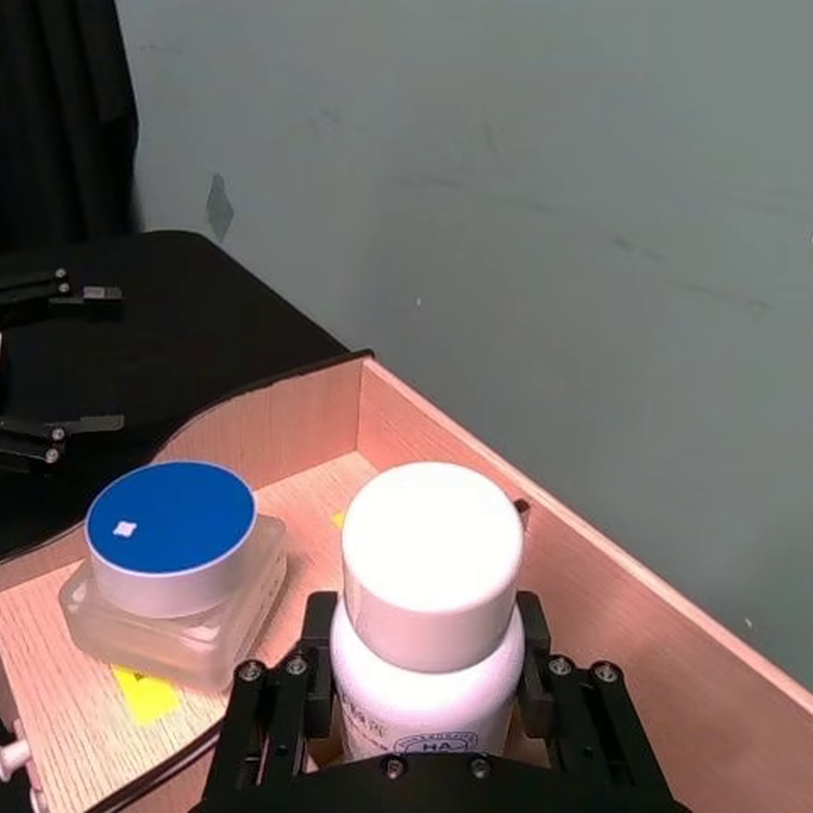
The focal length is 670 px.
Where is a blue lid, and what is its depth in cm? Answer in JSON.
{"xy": [168, 517], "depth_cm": 21.4}
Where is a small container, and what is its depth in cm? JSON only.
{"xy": [171, 593], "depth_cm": 19.9}
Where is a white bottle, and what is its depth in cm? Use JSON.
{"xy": [427, 630], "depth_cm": 11.6}
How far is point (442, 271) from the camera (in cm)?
46.7
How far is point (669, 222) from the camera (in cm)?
32.1
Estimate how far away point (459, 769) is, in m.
0.10
